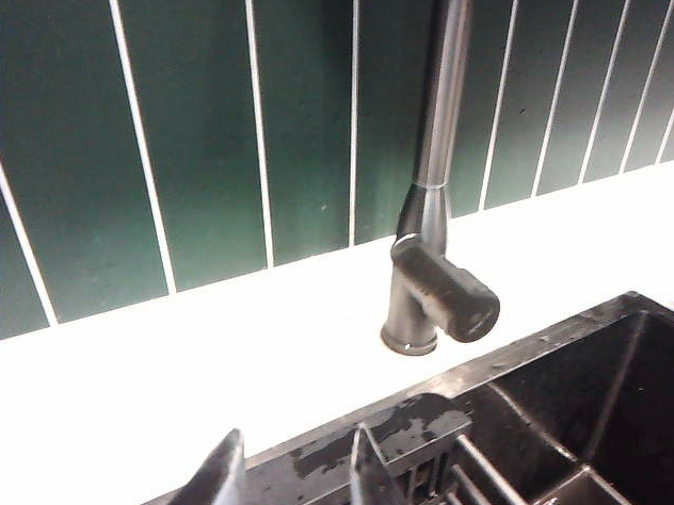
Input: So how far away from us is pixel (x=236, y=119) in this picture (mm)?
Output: It's roughly 330 mm from the lens.
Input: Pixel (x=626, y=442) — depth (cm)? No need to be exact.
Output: Looks like 48 cm.
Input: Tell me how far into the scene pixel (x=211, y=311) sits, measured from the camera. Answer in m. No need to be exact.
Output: The camera is 0.38 m from pixel (x=211, y=311).
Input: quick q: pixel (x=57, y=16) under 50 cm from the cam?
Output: Yes.
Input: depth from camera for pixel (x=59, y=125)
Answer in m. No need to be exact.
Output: 0.28 m, roughly.
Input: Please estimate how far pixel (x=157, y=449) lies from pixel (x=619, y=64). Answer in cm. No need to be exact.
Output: It comes to 55 cm.
